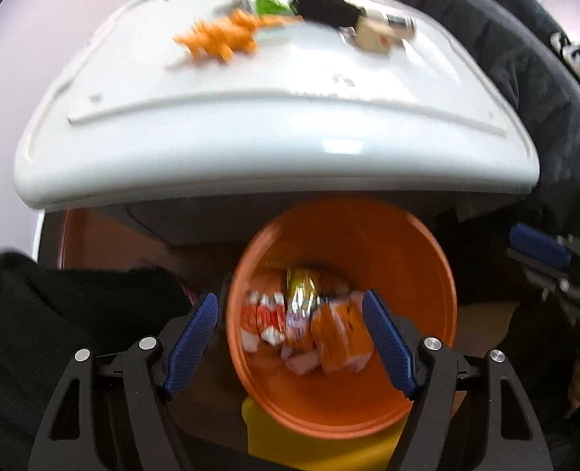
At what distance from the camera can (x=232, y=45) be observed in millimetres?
165

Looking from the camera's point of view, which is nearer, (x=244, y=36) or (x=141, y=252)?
(x=244, y=36)

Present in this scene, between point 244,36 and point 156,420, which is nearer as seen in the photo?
point 156,420

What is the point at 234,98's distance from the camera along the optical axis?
155 mm

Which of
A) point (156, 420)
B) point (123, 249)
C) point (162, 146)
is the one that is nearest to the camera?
point (156, 420)

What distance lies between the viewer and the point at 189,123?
0.467ft

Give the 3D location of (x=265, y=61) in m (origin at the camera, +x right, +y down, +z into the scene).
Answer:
(-0.022, -0.151, 0.175)

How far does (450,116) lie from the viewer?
18.8cm

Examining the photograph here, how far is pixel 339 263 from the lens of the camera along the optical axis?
1.339ft

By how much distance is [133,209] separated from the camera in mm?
222

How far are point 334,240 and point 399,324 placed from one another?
10.15 inches

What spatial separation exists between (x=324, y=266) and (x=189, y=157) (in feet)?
1.114

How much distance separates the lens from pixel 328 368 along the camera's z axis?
322mm

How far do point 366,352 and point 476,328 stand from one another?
244 millimetres

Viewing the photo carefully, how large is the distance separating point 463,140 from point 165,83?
0.269 m

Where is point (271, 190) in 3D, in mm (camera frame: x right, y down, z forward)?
(-12, -29, 157)

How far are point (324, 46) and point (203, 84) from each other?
13.6cm

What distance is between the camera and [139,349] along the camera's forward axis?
0.214 feet

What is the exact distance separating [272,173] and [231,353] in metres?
0.142

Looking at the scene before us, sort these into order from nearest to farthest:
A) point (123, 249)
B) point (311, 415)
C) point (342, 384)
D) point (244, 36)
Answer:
1. point (244, 36)
2. point (311, 415)
3. point (342, 384)
4. point (123, 249)

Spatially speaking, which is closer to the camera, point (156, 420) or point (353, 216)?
point (156, 420)

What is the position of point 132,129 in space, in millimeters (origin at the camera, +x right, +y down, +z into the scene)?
(-111, -74, 136)

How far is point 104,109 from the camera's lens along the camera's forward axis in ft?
0.454
